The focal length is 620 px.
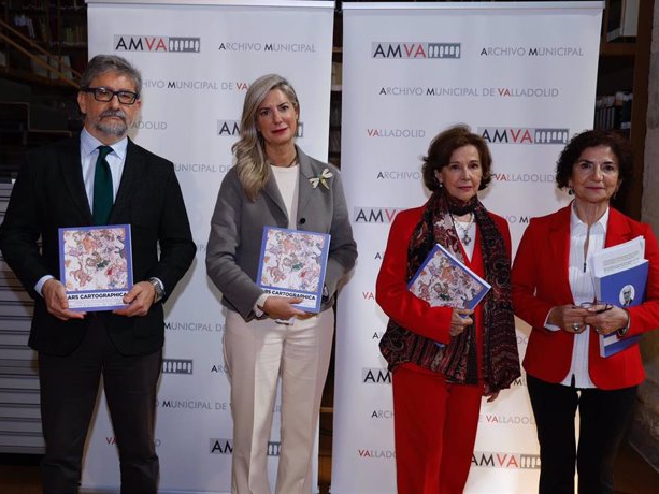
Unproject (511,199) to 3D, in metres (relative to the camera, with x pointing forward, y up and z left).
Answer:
(3.13, 0.24, -0.91)

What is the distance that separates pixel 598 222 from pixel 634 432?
7.62ft

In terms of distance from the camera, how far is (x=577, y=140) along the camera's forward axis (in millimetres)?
2283

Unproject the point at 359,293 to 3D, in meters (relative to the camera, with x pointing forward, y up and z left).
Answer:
(3.20, -0.24, -0.15)

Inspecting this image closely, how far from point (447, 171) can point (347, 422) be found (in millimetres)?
1566

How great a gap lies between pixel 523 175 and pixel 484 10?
32.7 inches

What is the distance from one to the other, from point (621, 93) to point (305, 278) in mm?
3206

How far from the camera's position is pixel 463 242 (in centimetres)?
232

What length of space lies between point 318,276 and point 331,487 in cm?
145

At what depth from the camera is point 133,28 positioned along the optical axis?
10.1ft

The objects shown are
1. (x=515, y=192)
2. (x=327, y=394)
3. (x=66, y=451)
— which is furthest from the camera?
(x=327, y=394)

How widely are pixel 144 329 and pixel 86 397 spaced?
31 centimetres

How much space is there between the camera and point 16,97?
590 cm

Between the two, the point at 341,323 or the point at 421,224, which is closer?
the point at 421,224

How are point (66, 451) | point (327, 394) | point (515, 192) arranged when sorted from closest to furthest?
point (66, 451)
point (515, 192)
point (327, 394)

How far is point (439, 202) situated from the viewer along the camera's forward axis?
234cm

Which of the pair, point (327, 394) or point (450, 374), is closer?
point (450, 374)

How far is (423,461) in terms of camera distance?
2.32 metres

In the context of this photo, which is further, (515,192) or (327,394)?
(327,394)

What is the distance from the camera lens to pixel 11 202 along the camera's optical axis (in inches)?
87.6

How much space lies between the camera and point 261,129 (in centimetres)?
243

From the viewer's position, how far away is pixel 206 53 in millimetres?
3099

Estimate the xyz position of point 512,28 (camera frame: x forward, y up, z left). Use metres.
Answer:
(3.04, 1.07, -0.89)
